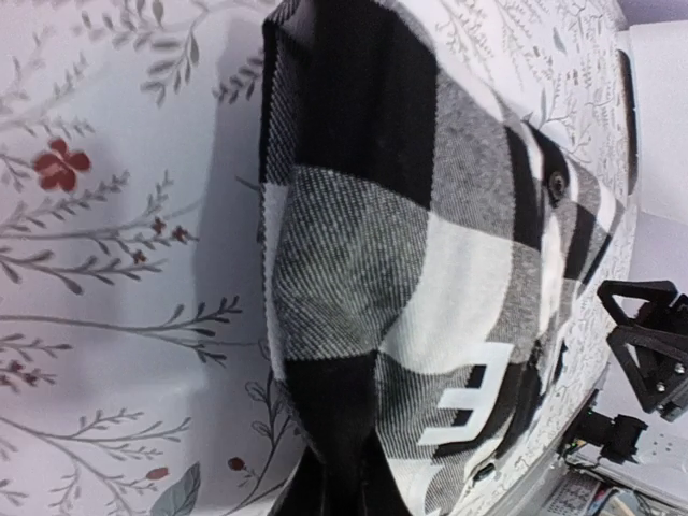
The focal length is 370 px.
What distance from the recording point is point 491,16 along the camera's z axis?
0.541 feet

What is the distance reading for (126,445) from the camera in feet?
0.306

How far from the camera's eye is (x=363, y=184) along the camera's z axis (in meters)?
0.071

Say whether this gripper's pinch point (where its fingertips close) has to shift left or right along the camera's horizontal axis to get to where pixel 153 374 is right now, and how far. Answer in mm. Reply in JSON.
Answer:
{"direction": "left", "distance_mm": 57}

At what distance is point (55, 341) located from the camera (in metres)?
0.077

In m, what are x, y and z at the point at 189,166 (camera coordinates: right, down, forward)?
(-0.042, -0.024, 0.094)

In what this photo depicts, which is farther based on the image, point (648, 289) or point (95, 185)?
point (648, 289)

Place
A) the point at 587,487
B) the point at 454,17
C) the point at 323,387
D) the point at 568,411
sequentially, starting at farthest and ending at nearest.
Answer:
the point at 587,487 → the point at 568,411 → the point at 454,17 → the point at 323,387

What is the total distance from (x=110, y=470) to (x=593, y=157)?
0.437m

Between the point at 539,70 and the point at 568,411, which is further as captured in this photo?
the point at 568,411

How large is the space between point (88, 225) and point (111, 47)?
0.047 m

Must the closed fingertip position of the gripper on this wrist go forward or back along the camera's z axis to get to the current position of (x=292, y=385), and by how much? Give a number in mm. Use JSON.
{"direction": "back", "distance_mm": 23}

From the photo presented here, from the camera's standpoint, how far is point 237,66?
0.312 feet

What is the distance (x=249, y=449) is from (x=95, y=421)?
0.195ft

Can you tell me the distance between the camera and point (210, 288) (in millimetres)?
104

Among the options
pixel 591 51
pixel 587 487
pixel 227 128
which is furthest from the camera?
pixel 587 487

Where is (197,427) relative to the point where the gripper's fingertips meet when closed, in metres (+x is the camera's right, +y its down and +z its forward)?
(-0.049, 0.007, 0.015)

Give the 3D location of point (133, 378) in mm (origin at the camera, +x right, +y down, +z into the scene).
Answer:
(-62, 38, 93)

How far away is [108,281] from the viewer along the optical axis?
85 millimetres

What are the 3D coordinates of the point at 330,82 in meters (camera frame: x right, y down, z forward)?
(-0.002, -0.034, 0.068)

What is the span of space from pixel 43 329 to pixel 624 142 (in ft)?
2.068

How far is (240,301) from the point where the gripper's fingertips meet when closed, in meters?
0.052

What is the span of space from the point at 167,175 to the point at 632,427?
2.510ft

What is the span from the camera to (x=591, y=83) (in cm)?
28.6

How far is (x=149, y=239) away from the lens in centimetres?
9.1

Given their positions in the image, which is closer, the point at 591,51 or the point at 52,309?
the point at 52,309

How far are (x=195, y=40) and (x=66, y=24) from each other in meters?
0.038
